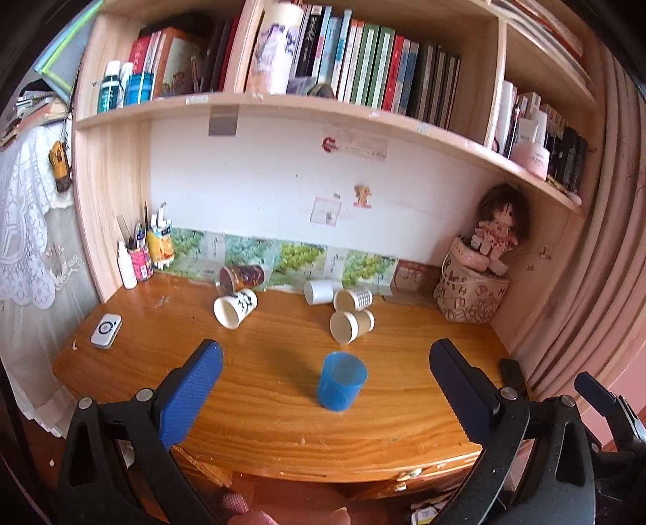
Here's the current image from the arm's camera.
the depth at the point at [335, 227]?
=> approximately 685 millimetres
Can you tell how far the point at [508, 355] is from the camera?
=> approximately 556 millimetres
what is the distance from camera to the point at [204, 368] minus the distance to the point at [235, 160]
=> approximately -495 millimetres
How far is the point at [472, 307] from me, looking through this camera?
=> approximately 641 millimetres
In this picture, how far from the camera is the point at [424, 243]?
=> approximately 705 millimetres
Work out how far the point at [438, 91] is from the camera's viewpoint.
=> approximately 363 millimetres
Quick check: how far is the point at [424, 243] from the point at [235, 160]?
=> approximately 590 millimetres
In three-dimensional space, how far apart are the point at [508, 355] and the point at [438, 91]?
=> approximately 718 millimetres
